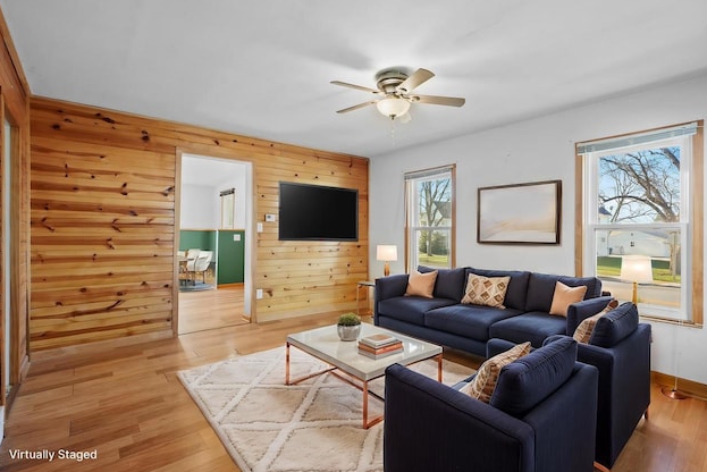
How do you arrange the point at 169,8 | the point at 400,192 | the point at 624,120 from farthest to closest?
the point at 400,192
the point at 624,120
the point at 169,8

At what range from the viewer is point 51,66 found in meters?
2.77

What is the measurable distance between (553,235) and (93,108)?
4872 millimetres

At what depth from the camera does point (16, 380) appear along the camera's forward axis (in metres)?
2.83

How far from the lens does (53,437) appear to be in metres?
2.15

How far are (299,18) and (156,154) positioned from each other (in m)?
2.68

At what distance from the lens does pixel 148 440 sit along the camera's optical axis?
212 cm

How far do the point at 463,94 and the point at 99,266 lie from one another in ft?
13.0

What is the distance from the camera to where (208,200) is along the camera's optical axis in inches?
392

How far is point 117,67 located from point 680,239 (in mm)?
4719

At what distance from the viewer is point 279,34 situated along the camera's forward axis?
7.54ft

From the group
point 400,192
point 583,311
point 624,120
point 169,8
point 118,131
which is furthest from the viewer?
point 400,192

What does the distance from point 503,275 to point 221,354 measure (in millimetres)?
2998

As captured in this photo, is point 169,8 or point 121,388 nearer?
point 169,8

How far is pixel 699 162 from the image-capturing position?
278cm

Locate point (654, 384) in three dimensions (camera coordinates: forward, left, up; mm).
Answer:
(2991, -2532, -1246)

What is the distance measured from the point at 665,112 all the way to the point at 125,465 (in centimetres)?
454

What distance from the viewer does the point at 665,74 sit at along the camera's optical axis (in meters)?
2.77

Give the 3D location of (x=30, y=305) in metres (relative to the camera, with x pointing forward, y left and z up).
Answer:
(3.36, 3.01, -0.65)

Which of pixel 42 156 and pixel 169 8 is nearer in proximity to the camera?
pixel 169 8

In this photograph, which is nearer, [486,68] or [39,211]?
[486,68]

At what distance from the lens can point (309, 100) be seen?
341 cm

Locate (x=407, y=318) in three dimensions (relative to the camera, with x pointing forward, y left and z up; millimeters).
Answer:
(3794, -580, -874)
